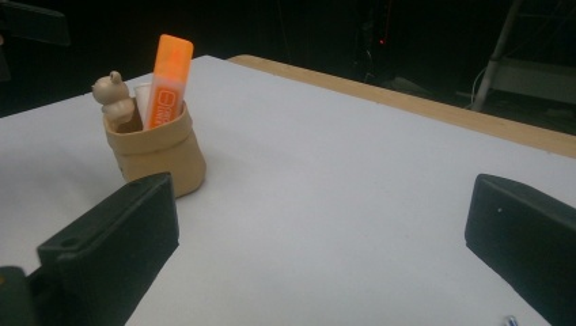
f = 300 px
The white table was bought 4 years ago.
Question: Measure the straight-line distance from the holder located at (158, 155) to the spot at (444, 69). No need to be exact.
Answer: 186cm

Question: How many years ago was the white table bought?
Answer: 4 years ago.

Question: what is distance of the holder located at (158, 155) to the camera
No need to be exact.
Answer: 24cm

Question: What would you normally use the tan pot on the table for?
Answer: It's normally used to hold small items such as pens and other stationery.

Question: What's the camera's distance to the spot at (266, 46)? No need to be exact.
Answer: 151cm

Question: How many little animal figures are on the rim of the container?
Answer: There is one animal figure.

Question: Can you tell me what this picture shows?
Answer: A small tan container with a little animal figure on its rim and an orange item inside stands on a white table, with dark gripper fingers at the sides.

